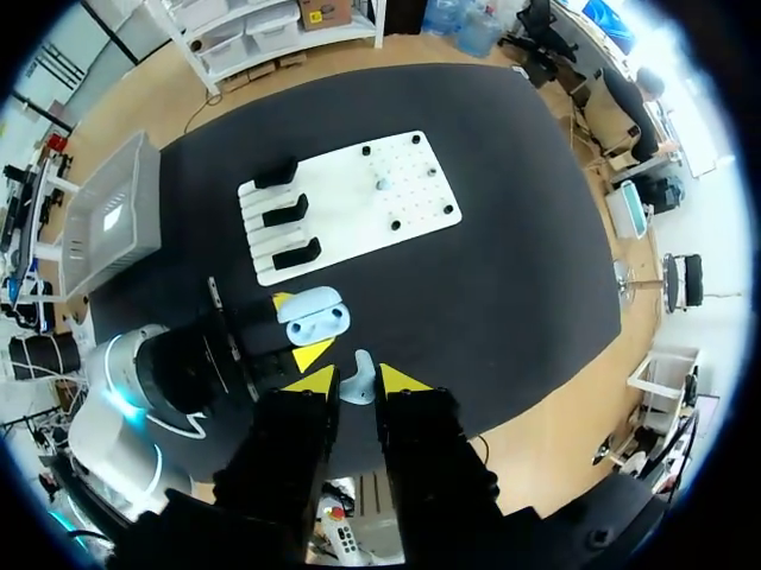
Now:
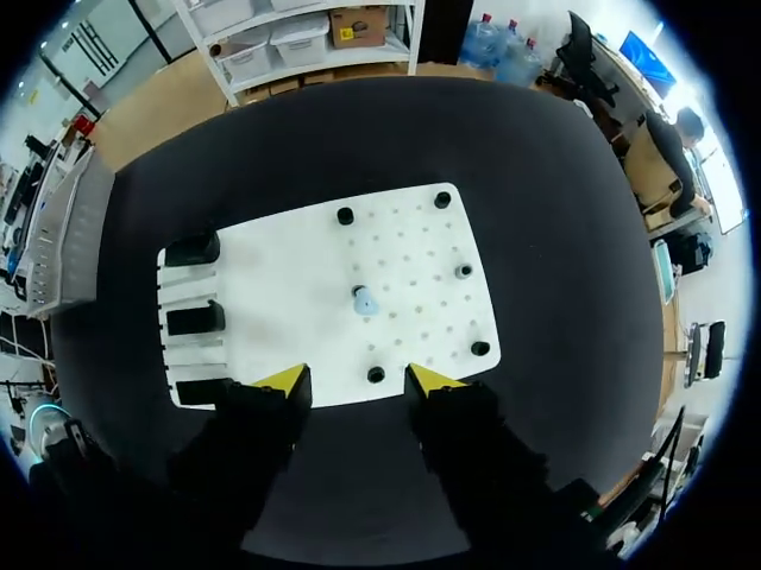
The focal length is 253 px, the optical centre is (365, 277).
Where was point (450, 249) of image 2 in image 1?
[423, 163]
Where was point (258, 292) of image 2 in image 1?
[322, 194]
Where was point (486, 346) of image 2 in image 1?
[451, 207]
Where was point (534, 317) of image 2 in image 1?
[480, 197]
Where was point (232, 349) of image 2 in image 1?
[308, 230]
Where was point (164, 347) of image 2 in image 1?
[252, 245]
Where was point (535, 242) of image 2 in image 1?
[474, 158]
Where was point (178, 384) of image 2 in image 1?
[274, 256]
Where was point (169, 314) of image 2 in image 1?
[264, 214]
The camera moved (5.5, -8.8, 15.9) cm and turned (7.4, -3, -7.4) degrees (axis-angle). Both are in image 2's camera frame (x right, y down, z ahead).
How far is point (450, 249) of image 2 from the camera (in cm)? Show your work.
Match in image 1: (423, 163)
Lens distortion: too large to triangulate
Depth ~ 18.9 cm
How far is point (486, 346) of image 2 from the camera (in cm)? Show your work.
Match in image 1: (451, 207)
Lens distortion: too large to triangulate
Depth ~ 16.3 cm
